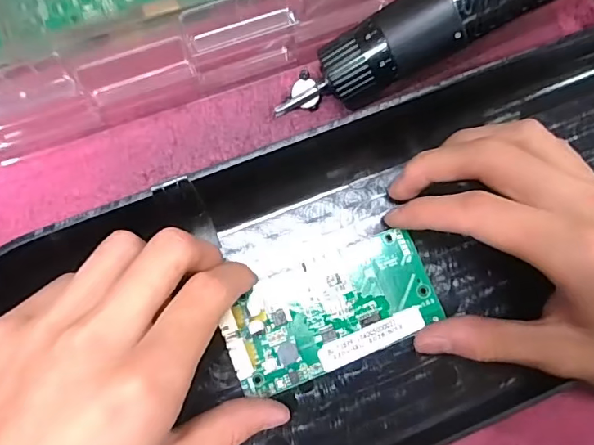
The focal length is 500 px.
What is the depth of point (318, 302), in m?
0.220
